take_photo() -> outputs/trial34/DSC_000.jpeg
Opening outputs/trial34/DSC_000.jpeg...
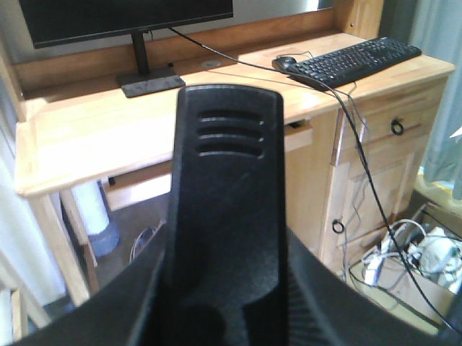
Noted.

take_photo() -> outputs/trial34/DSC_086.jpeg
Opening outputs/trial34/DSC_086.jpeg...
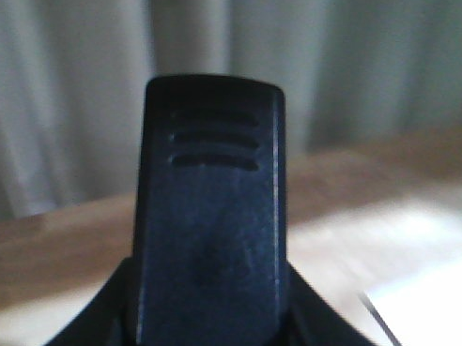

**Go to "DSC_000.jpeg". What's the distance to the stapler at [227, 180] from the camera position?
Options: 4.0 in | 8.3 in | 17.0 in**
4.0 in

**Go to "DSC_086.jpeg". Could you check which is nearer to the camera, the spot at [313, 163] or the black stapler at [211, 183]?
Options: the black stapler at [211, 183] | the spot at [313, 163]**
the black stapler at [211, 183]

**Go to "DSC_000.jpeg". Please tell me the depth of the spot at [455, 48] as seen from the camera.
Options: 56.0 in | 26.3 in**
56.0 in

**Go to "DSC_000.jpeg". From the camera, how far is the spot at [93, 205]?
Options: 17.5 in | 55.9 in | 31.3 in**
55.9 in

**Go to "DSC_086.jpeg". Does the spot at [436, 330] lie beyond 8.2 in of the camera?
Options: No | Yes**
Yes

